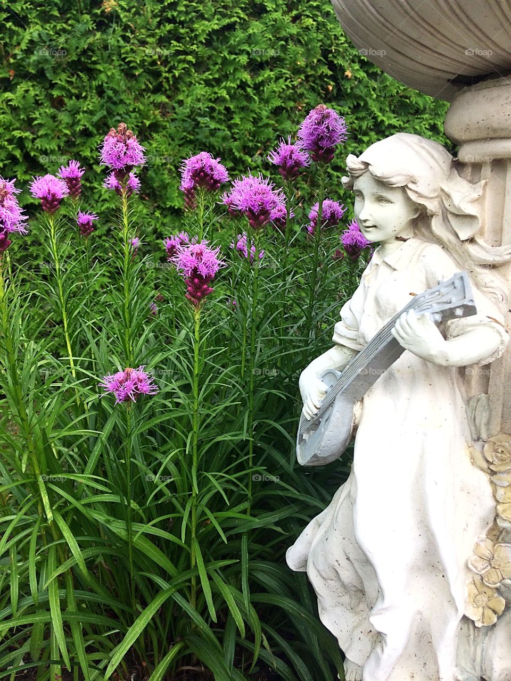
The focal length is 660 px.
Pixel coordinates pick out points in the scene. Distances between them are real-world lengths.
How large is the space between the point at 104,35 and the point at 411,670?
550 cm

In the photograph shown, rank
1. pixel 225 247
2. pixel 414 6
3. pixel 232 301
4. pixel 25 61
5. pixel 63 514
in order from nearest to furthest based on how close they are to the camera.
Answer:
1. pixel 414 6
2. pixel 63 514
3. pixel 232 301
4. pixel 225 247
5. pixel 25 61

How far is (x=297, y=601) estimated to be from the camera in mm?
2518

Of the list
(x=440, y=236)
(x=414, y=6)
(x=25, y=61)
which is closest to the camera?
(x=414, y=6)

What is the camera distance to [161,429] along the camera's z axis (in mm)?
3078

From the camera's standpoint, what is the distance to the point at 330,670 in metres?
2.44

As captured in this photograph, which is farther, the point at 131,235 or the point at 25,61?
the point at 25,61

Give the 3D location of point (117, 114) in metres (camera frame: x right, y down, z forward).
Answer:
(-1.21, -1.98, 5.77)

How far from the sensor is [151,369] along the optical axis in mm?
2826

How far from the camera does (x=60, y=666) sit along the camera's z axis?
95.4 inches

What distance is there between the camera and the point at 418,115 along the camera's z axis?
6203 millimetres

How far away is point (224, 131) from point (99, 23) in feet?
4.82

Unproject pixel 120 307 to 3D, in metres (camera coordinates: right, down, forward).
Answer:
(-0.54, -0.13, 2.61)

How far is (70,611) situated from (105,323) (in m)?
1.52

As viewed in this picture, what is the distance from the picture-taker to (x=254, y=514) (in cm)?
272

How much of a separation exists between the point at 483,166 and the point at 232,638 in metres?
1.81

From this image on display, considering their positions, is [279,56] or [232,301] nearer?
[232,301]

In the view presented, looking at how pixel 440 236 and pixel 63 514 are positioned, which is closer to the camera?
pixel 440 236

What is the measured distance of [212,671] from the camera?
2.50 m

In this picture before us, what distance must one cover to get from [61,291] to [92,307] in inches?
23.5

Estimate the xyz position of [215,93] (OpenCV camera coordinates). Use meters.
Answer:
(-0.35, -2.17, 5.80)

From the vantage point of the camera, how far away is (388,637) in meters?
1.73

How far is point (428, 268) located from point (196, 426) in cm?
96
